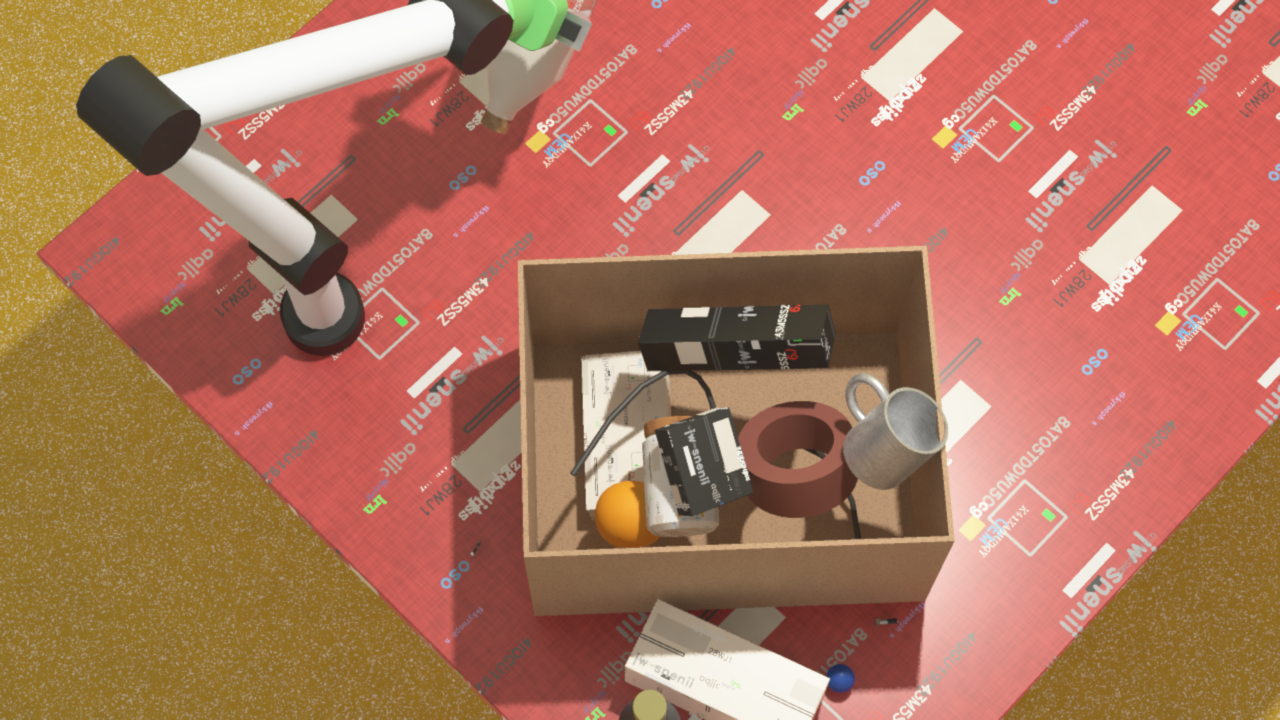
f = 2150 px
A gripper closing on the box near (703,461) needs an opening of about 0.08 m.
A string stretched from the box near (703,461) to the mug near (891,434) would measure 0.18 m.
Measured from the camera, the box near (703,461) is 2.04 m away.
